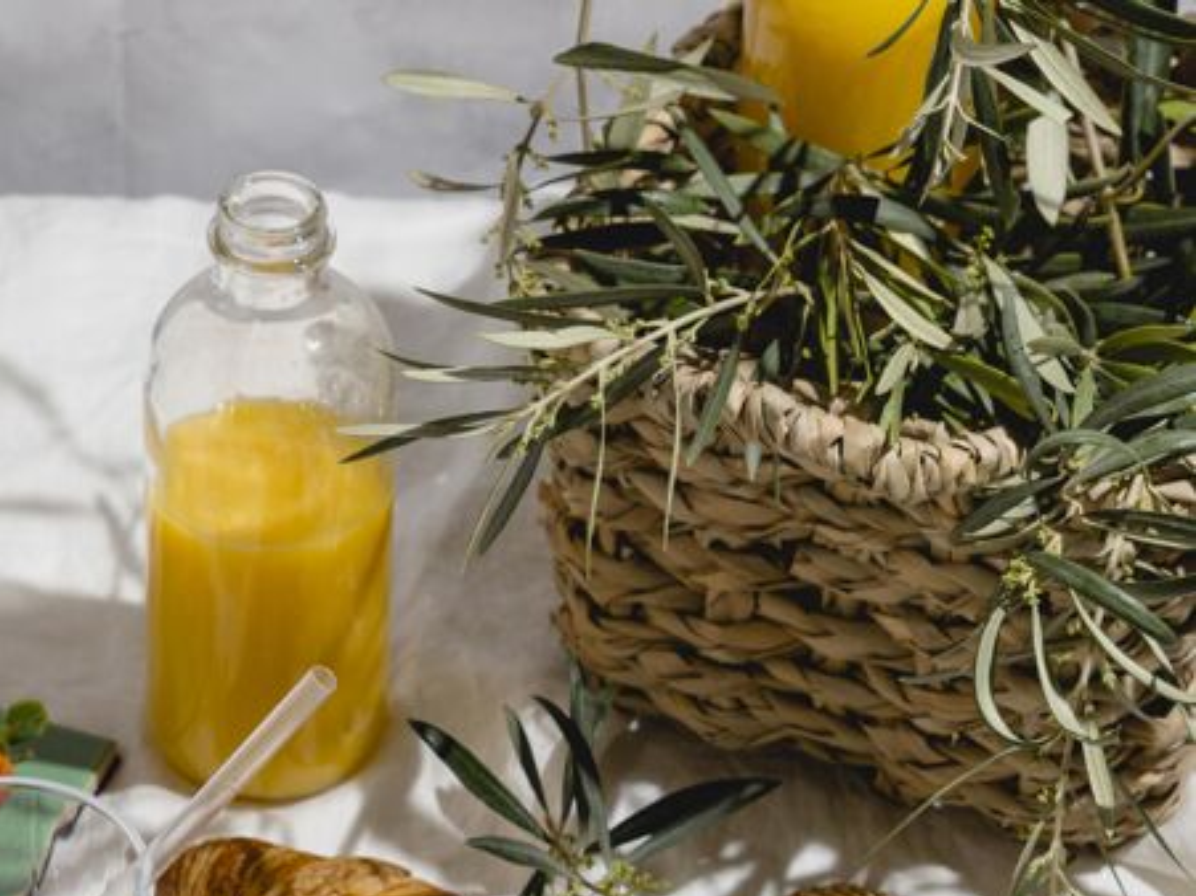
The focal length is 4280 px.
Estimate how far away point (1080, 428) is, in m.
1.168
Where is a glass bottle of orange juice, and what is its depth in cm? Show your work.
Pixel: (269, 497)
Edges: (263, 799), (269, 173)
Apparent size = √((269 - 263)² + (799 - 173)²) = 626 px
Actual size ≈ 18.8 cm
Distance from the camera = focal length · actual size / apparent size = 4280 · 18.8 / 626 = 128.5 cm
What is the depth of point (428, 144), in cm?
166.2
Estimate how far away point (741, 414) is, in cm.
119.3
